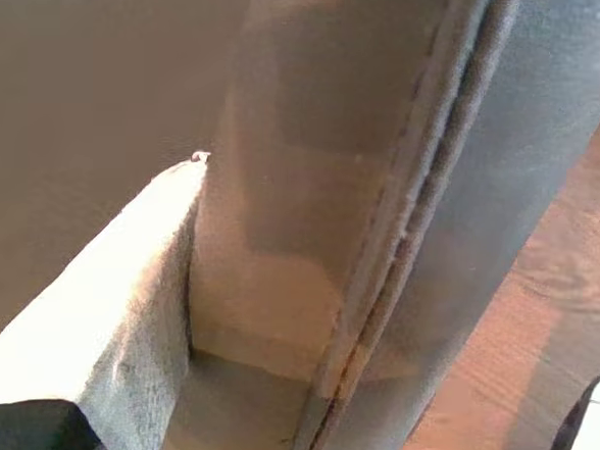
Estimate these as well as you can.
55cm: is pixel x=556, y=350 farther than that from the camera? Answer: yes
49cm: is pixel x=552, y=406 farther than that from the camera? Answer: yes
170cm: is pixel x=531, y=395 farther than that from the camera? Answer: no
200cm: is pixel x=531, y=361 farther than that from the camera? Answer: no
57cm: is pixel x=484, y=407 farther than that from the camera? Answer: yes
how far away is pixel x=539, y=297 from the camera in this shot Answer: 100.6cm
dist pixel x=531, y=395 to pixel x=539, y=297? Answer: 18.1cm
